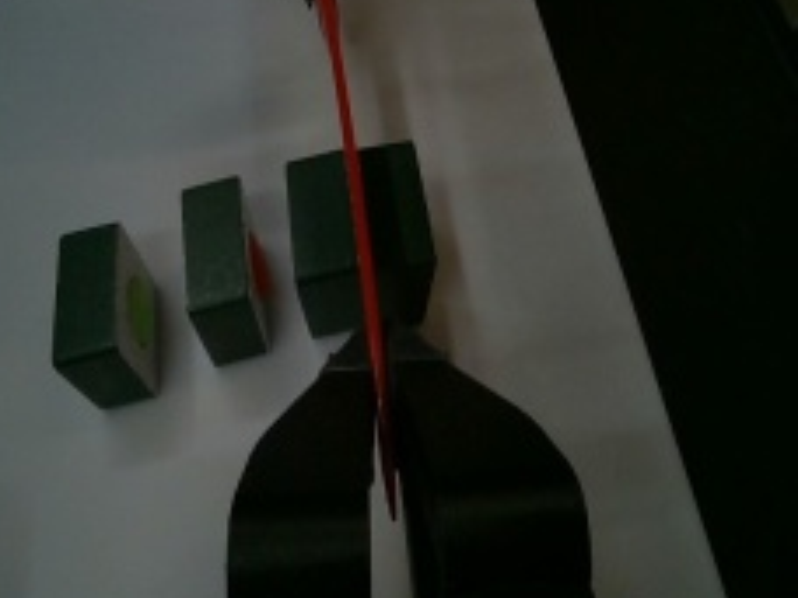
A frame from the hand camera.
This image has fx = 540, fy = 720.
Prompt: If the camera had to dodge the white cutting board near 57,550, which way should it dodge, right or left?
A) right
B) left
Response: A) right

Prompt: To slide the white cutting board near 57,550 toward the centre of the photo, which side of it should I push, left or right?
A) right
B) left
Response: B) left

